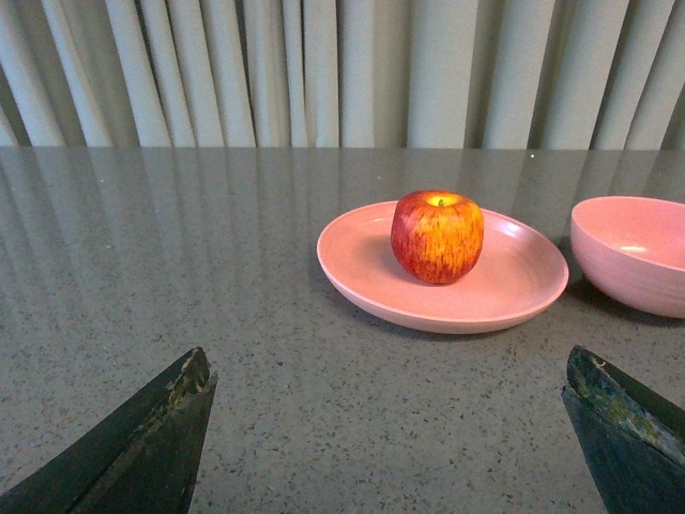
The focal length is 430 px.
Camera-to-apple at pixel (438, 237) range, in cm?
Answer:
30.2 cm
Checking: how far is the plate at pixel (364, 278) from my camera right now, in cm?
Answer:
34.3 cm
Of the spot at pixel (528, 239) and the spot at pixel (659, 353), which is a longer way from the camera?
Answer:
The spot at pixel (528, 239)
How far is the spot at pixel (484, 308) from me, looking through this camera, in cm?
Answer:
31.0 cm
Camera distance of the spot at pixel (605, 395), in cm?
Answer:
8.4 cm
